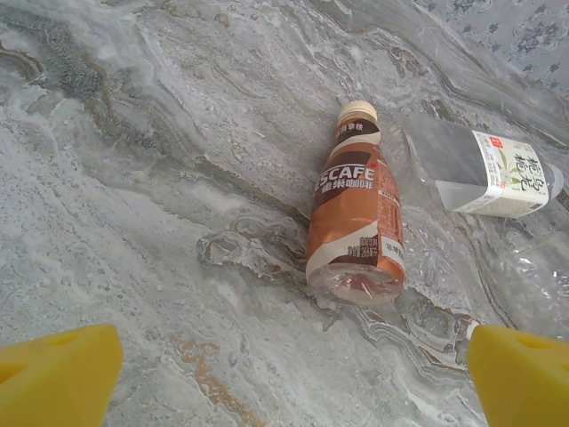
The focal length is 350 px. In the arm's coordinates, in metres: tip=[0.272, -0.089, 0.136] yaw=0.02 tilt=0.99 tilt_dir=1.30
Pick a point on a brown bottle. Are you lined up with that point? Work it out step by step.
Brown bottle: pixel (354, 266)
Going straight down, the gripper lands at: (207, 370)
Error right in the image ≈ 0.062 m
Error up in the image ≈ 0.050 m
Image right, in the arm's axes = (cos(yaw), sin(yaw)) = (cos(0.02), sin(0.02)) = (1.000, 0.020)
Image up, in the arm's axes = (-sin(yaw), cos(yaw)) = (-0.020, 1.000)
Move = error right × image right + error up × image up = 0.062 × (1.000, 0.020) + 0.050 × (-0.020, 1.000) = (0.061, 0.051) m
Target = tip + move = (0.272, -0.089) + (0.061, 0.051) = (0.333, -0.038) m
Distance to move = √(0.061² + 0.051²) = 0.080 m
Lined up (within 0.02 m)? 0.080 ≥ 0.02, so no
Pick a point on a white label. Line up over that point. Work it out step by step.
White label: pixel (516, 191)
Going straight down, the gripper lands at: (207, 370)
Error right in the image ≈ 0.233 m
Error up in the image ≈ 0.138 m
Image right, in the arm's axes = (cos(yaw), sin(yaw)) = (cos(0.02), sin(0.02)) = (1.000, 0.020)
Image up, in the arm's axes = (-sin(yaw), cos(yaw)) = (-0.020, 1.000)
Move = error right × image right + error up × image up = 0.233 × (1.000, 0.020) + 0.138 × (-0.020, 1.000) = (0.230, 0.143) m
Target = tip + move = (0.272, -0.089) + (0.230, 0.143) = (0.502, 0.054) m
Distance to move = √(0.230² + 0.143²) = 0.271 m
Lined up already (within 0.02 m)? 0.271 ≥ 0.02, so no
